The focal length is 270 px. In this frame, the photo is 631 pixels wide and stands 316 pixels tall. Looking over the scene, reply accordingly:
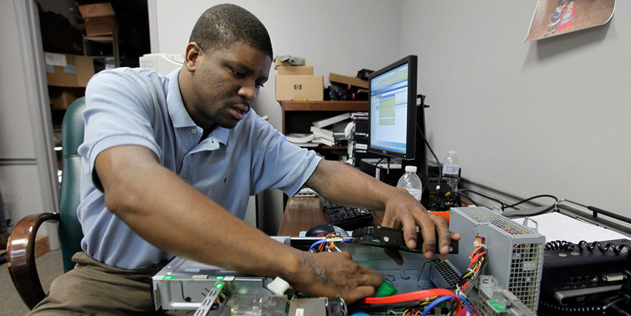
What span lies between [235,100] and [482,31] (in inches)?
43.7

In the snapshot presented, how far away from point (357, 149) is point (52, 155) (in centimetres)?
255

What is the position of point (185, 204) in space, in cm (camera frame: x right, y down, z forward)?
(-21, 7, 43)

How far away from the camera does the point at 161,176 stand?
456mm

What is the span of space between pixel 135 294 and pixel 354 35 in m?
2.25

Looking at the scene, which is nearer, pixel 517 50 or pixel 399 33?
pixel 517 50

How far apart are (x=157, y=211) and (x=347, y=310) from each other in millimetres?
326

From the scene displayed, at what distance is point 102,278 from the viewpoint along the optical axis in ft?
2.59

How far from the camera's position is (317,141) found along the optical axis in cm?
197

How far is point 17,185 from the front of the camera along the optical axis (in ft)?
7.35

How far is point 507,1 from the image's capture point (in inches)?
40.8

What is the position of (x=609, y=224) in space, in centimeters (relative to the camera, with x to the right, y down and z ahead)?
(74, 17, 69)

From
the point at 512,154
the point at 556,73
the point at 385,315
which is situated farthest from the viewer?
the point at 512,154

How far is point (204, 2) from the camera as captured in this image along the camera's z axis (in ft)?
7.30

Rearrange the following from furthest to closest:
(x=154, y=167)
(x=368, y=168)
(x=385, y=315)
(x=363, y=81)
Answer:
(x=363, y=81) → (x=368, y=168) → (x=154, y=167) → (x=385, y=315)

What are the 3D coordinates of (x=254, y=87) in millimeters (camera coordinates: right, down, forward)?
(-173, -200, 779)

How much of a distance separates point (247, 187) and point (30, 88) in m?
2.40

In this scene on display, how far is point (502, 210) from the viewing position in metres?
0.98

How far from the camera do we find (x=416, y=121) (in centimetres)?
117

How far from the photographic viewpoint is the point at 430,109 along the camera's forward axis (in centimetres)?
171

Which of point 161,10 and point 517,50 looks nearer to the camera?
point 517,50

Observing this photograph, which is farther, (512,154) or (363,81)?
(363,81)

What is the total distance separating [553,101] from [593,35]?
0.64ft
